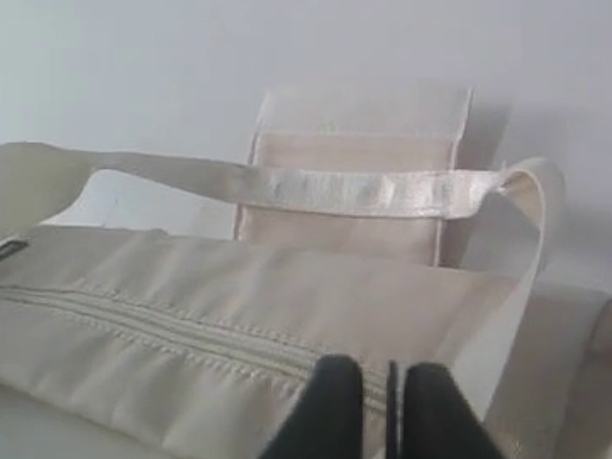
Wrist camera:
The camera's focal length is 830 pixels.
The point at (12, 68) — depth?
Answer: The camera is 54.1 centimetres from the point at (12, 68).
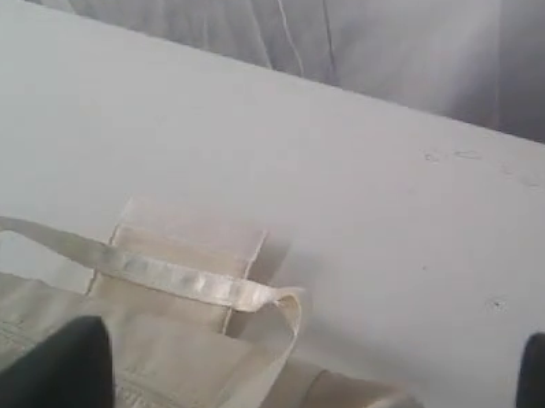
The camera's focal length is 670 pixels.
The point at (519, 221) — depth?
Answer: The camera is 43.9 centimetres from the point at (519, 221).
